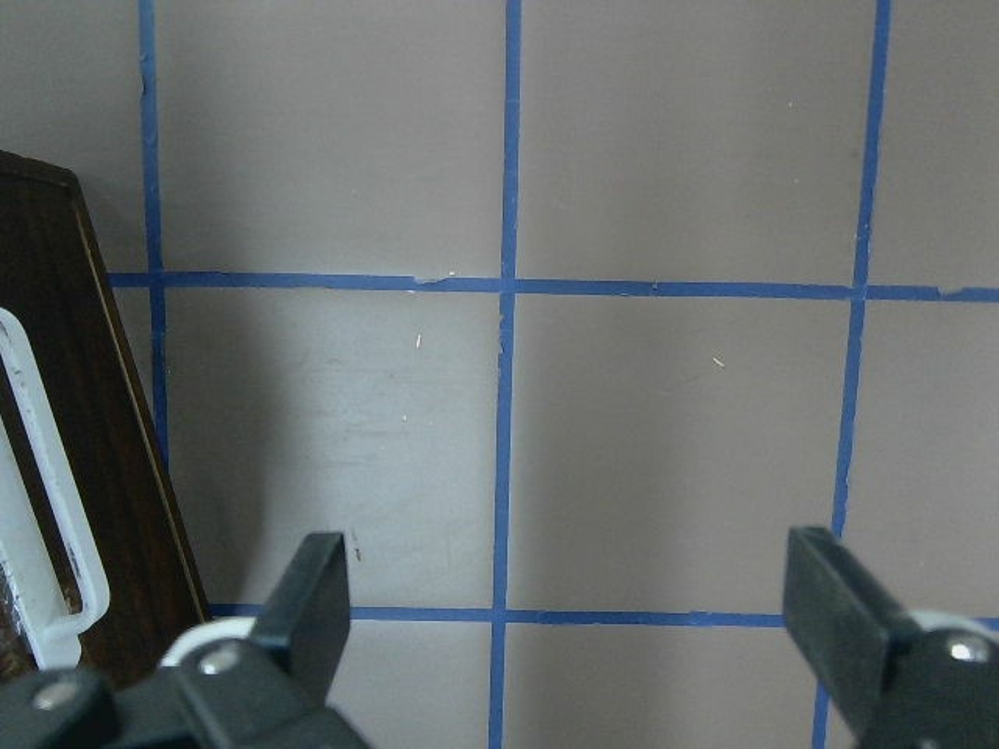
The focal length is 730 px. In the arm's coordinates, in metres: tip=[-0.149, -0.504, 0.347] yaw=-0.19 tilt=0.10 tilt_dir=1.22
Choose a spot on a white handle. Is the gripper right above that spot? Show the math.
White handle: at (50, 624)
Going straight down, the gripper lands at: (533, 377)
Gap right in the picture ≈ -0.236 m
Gap up in the picture ≈ -0.097 m
Picture right, in the arm's axes = (cos(yaw), sin(yaw)) = (cos(-0.19), sin(-0.19)) = (0.982, -0.189)
Picture up, in the arm's axes = (-sin(yaw), cos(yaw)) = (0.189, 0.982)
Move = gap right * picture right + gap up * picture up = -0.236 * (0.982, -0.189) + (-0.097) * (0.189, 0.982) = (-0.250, -0.051) m
New position = tip + move = (-0.149, -0.504) + (-0.250, -0.051) = (-0.399, -0.555) m
Length of the move = sqrt((-0.250)^2 + (-0.051)^2) = 0.255 m
Lined up (within 0.02 m)? 0.255 >= 0.02, so no
